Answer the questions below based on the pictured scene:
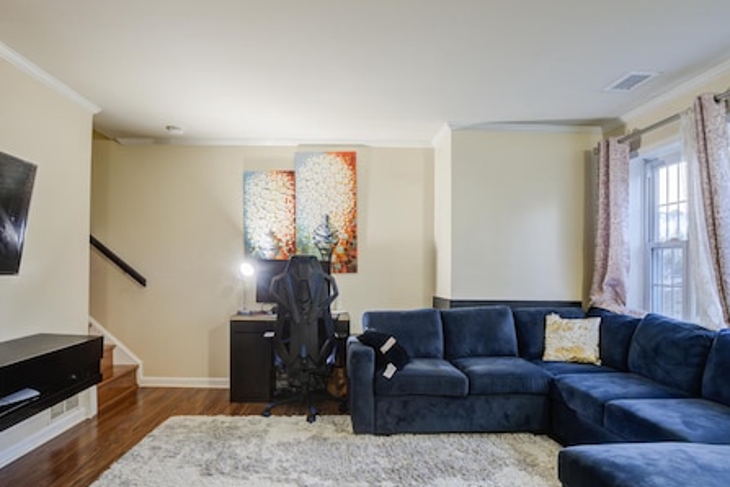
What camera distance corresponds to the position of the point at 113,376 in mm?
3600

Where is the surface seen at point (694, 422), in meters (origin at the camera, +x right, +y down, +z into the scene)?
(1.61, 0.88, 1.96)

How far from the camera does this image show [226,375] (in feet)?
13.4

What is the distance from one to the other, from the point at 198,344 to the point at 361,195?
2.32 m

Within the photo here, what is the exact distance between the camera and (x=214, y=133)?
406 centimetres

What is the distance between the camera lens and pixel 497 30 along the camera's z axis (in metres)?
2.35

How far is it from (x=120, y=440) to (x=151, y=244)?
81.7 inches

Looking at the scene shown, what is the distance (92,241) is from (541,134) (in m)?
4.58

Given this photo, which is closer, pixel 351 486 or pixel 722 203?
pixel 351 486

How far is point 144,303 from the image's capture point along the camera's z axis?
410 centimetres

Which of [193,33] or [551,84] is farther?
[551,84]

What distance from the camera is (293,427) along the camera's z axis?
2.96 m

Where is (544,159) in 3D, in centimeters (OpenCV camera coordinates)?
(171, -78, 395)

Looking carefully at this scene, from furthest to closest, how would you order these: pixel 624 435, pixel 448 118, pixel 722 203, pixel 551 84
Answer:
1. pixel 448 118
2. pixel 551 84
3. pixel 722 203
4. pixel 624 435

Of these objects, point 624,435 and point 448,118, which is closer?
point 624,435

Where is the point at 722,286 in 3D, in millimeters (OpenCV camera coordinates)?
(2193, 278, 2528)

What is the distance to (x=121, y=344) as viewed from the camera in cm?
402

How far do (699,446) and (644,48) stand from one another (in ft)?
7.33

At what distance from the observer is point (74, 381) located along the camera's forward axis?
235 centimetres

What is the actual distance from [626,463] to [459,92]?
260 centimetres

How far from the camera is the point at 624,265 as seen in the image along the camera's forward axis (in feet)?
11.3

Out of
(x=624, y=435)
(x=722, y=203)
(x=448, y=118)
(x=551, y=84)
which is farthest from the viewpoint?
(x=448, y=118)

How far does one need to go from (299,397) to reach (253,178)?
2.27 meters
